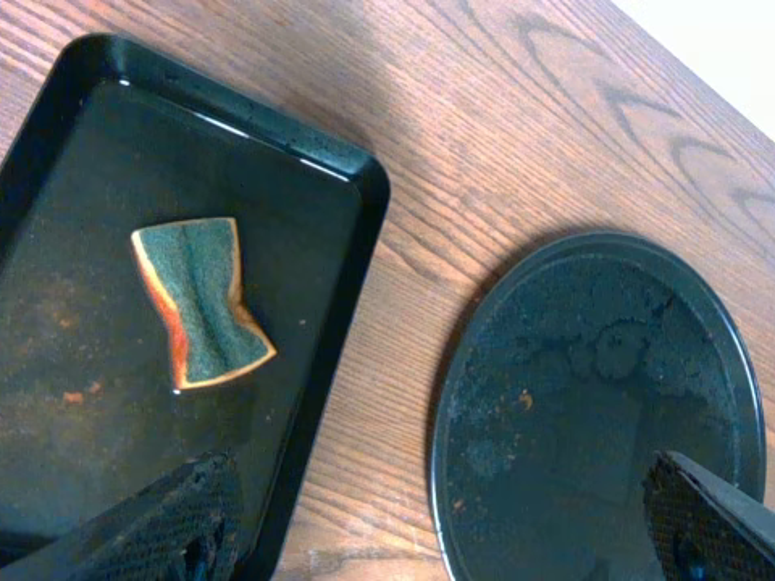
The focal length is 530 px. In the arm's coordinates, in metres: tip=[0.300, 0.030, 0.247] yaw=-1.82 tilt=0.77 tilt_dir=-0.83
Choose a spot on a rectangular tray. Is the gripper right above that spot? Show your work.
Rectangular tray: pixel (144, 150)
Going straight down, the gripper lands at: (244, 407)
Error right in the picture ≈ -0.067 m
Error up in the picture ≈ 0.149 m
Picture right, in the arm's axes = (cos(yaw), sin(yaw)) = (cos(-1.82), sin(-1.82)) = (-0.247, -0.969)
Picture up, in the arm's axes = (-sin(yaw), cos(yaw)) = (0.969, -0.247)
Move = error right × picture right + error up × picture up = -0.067 × (-0.247, -0.969) + 0.149 × (0.969, -0.247) = (0.161, 0.028) m
New position = tip + move = (0.300, 0.030) + (0.161, 0.028) = (0.461, 0.058) m
Distance to move = √(0.161² + 0.028²) = 0.163 m
Lined up (within 0.02 m)? 0.163 ≥ 0.02, so no
